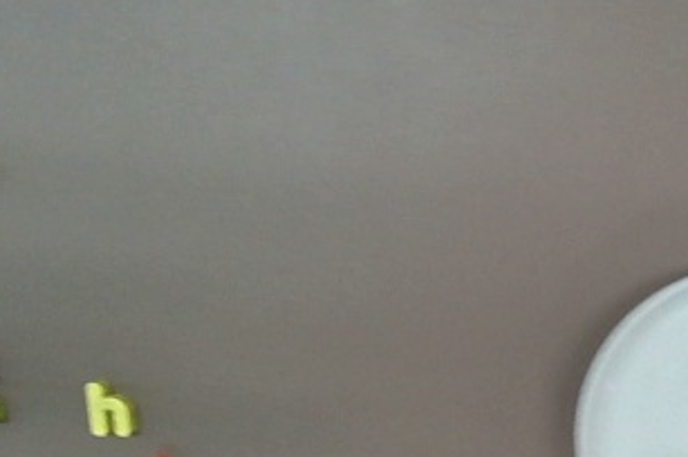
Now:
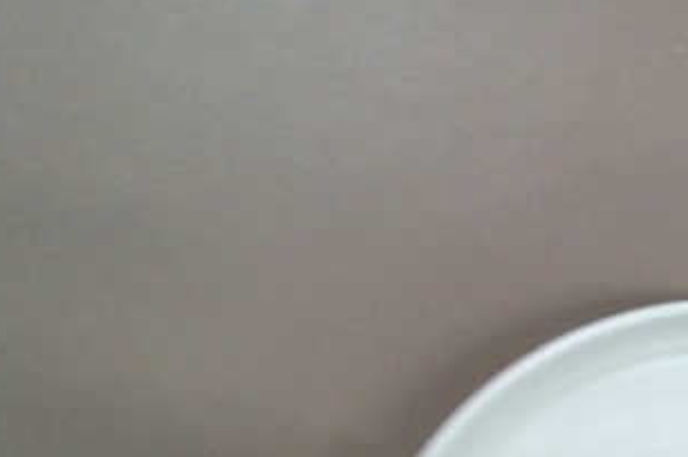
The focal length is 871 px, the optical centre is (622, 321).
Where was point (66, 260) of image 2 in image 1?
[395, 339]
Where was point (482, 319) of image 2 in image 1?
[596, 310]
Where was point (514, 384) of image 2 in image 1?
[620, 339]
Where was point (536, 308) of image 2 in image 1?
[621, 297]
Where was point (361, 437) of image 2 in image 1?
[556, 382]
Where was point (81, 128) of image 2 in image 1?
[382, 276]
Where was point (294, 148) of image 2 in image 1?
[482, 255]
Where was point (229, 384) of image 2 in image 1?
[487, 375]
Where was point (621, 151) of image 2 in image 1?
[639, 207]
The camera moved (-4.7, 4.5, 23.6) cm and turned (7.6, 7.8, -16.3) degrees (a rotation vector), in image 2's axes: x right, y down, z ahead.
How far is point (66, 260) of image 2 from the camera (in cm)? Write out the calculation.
Same point in image 1: (395, 339)
Lens distortion: too large to triangulate
Depth ~ 24.4 cm
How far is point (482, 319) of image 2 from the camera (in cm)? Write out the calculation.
Same point in image 1: (596, 310)
Lens distortion: small
Corrected for the turn = (596, 310) rotated by (-7.6, -7.8, 16.3) degrees = (465, 401)
Parallax in y = 401 - 319 = 82 px
Pixels from centre = 401 - 321 = 80 px
Depth = (focal length * move down - pixels from centre * move ahead) / parallax = (871 * 4.5 - 80 * 23.6) / 82 = (3919.5 - 1888) / 82 = 2031.5 / 82 = 24.8 cm
